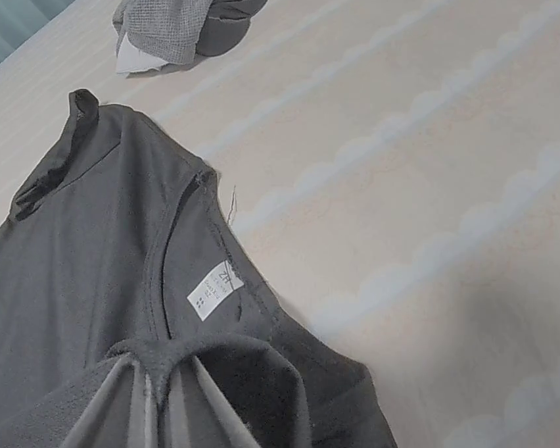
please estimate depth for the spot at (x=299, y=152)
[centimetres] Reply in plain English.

The spot at (x=299, y=152) sits 22.9 centimetres from the camera.

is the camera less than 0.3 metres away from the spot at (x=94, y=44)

No

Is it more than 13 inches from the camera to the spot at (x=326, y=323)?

No

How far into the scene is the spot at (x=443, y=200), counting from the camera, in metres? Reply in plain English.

In camera coordinates, the spot at (x=443, y=200) has a depth of 0.185 metres.

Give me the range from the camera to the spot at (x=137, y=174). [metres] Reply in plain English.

From the lens, the spot at (x=137, y=174) is about 0.256 metres away.

